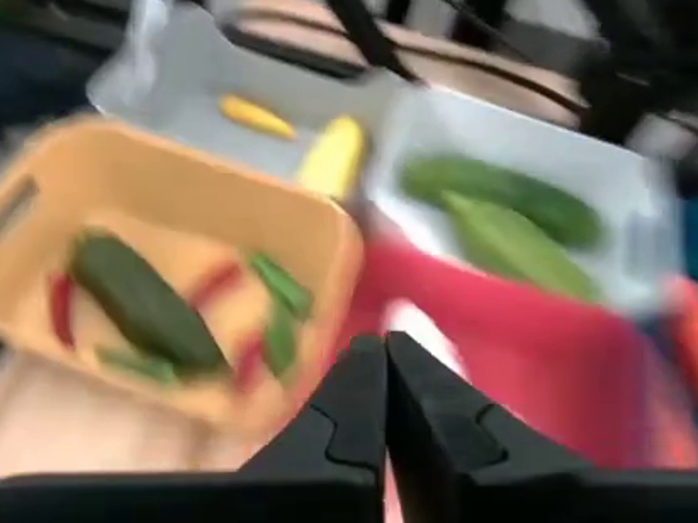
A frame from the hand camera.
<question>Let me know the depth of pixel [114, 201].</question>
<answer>37.4 centimetres</answer>
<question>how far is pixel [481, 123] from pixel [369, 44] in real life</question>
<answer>10.1 centimetres</answer>
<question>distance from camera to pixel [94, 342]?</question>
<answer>33.3 centimetres</answer>
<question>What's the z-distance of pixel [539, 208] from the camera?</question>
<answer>41.6 centimetres</answer>
